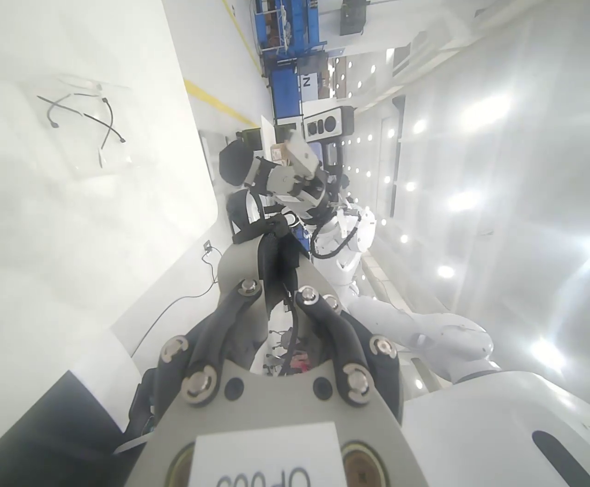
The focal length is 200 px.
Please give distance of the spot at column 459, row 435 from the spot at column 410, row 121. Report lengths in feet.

approximately 21.3 feet

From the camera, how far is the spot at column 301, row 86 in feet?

approximately 16.1 feet

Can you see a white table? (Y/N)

Y

